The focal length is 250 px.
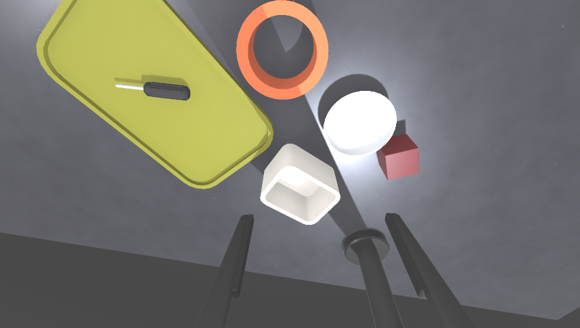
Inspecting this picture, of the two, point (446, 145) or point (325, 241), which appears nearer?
point (446, 145)

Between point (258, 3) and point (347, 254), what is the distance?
0.454m

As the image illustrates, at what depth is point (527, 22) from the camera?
300 mm

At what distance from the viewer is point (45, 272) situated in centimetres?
200.1

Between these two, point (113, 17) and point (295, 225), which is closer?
point (113, 17)

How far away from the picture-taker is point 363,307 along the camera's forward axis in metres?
2.268

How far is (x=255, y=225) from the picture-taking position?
0.490 metres

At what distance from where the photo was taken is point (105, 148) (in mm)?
397

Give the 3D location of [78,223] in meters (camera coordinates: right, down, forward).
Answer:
(-0.412, 0.117, 0.489)

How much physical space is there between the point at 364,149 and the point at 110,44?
0.363 meters

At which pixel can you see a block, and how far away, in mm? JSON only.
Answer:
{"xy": [399, 157], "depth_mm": 351}

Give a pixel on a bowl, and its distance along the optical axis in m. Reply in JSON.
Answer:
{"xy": [360, 124], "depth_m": 0.368}

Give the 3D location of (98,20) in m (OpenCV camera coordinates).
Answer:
(-0.228, -0.170, 0.298)

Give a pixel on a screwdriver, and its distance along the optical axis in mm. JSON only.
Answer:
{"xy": [162, 90], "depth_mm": 324}

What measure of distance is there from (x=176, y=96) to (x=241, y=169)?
149 millimetres

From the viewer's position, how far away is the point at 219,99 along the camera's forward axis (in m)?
0.350

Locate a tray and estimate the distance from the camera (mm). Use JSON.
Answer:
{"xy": [156, 53], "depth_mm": 318}

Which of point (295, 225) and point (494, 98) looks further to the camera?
point (295, 225)

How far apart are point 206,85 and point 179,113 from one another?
6.1 centimetres

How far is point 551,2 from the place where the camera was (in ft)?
0.948

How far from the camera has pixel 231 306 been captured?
2.271 metres

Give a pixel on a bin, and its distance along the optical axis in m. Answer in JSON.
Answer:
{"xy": [298, 188], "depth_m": 0.436}
